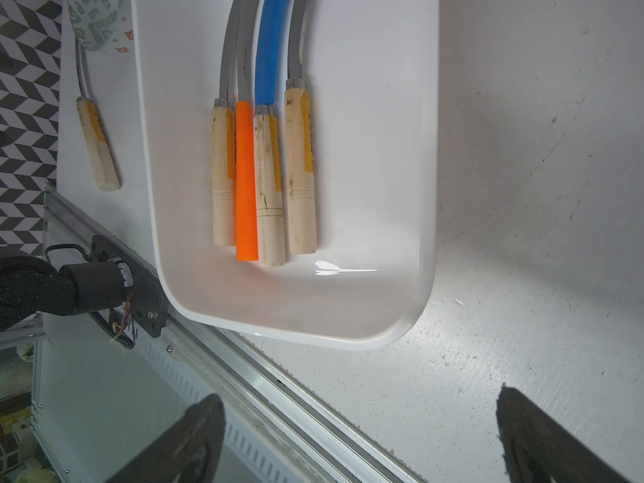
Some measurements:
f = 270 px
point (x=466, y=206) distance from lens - 182 millimetres
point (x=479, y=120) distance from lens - 176 millimetres
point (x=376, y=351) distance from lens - 220 millimetres
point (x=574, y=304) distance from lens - 155 millimetres
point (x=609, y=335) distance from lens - 147 millimetres
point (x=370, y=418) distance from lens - 226 millimetres
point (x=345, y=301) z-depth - 206 millimetres
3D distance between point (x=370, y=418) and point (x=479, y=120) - 231 millimetres
